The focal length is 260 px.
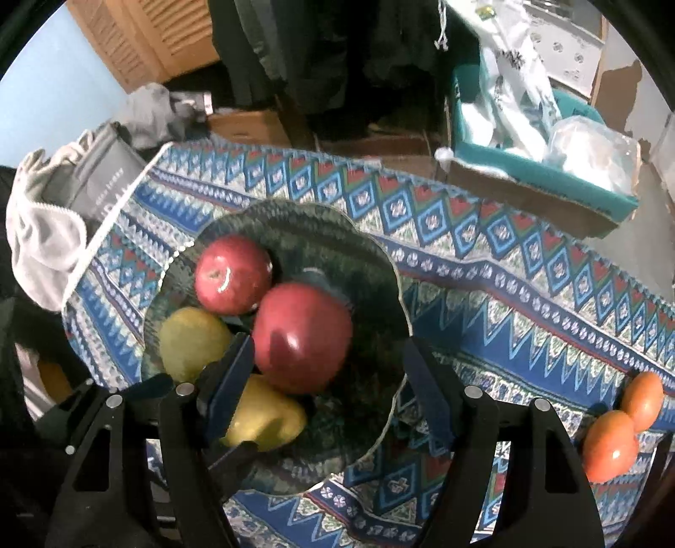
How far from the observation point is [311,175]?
27.2cm

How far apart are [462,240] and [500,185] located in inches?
7.44

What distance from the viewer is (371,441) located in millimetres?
130

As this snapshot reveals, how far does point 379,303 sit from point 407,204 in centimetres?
9.7

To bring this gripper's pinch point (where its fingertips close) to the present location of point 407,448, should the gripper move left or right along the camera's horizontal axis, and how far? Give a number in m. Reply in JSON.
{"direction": "right", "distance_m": 0.054}

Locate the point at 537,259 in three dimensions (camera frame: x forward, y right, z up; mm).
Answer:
(168, 181, 11)

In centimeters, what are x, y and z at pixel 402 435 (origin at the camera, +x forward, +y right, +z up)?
(15.0, 5.3, -11.4)

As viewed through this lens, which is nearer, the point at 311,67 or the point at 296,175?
the point at 296,175

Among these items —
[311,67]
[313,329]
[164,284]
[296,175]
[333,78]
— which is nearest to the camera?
[313,329]

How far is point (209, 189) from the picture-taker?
326 millimetres

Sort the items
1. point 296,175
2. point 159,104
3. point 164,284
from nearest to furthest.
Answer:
point 164,284 < point 296,175 < point 159,104

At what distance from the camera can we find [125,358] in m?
0.252

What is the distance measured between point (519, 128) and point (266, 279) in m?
0.414

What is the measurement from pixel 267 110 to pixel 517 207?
672 mm

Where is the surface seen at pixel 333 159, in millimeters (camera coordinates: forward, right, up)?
(271, 8, 126)

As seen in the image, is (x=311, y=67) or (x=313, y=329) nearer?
(x=313, y=329)

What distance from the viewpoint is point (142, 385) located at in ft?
0.444

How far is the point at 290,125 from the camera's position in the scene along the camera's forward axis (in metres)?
0.676

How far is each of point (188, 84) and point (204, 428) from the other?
3.440 ft

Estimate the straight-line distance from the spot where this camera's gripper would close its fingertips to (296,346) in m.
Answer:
0.028

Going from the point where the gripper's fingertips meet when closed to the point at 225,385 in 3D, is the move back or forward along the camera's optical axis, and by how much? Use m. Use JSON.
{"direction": "back", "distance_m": 0.049}

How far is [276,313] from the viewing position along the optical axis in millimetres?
157

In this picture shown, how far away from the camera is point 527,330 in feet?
0.509

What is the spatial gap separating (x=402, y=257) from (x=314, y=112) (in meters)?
0.355

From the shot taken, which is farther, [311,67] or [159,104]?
[159,104]

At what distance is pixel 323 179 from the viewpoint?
0.267 meters

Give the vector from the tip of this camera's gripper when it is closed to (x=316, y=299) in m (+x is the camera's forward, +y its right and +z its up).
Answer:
(0.033, -0.007, 0.020)
